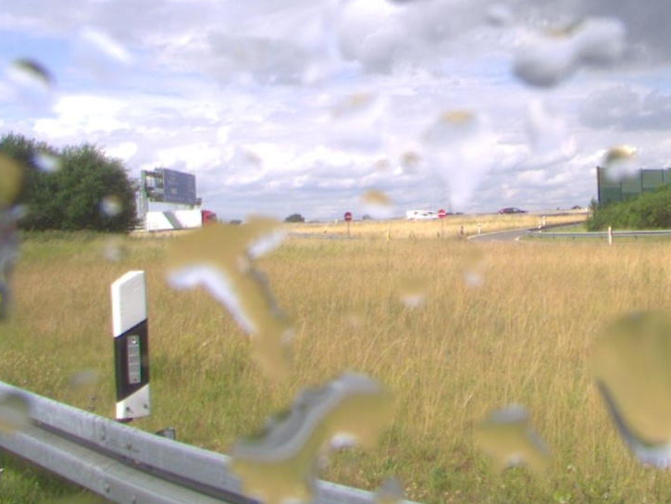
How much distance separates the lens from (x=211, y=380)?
9.05m

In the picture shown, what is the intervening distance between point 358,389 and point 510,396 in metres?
1.40

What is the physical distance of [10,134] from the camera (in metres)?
75.9

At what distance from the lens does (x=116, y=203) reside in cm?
7384

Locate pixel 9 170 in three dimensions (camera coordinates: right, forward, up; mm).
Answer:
(-24199, 73123, 6009)

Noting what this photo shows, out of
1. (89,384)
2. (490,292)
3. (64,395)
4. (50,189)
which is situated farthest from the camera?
(50,189)

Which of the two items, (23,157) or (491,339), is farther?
(23,157)

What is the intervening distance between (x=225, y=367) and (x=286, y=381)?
0.91 m

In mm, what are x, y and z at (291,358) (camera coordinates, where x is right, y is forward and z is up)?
(-453, 10295, -1131)

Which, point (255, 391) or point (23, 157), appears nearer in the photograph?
point (255, 391)

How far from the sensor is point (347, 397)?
827 centimetres

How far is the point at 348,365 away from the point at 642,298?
9.50m

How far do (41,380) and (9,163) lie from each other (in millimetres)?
69255

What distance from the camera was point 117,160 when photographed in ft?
244

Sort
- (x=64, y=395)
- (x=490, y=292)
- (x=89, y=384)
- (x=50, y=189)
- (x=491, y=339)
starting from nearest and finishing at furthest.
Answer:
(x=64, y=395), (x=89, y=384), (x=491, y=339), (x=490, y=292), (x=50, y=189)

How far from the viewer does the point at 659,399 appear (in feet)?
26.0

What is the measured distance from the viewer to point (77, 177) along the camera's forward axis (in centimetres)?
7405

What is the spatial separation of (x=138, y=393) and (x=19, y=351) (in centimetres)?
236

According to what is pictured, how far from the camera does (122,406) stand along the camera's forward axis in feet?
26.8

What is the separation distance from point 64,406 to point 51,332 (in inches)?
195

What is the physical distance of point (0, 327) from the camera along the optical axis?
47.7ft

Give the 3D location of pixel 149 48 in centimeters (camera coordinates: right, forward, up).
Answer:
(-70, 364, 76)
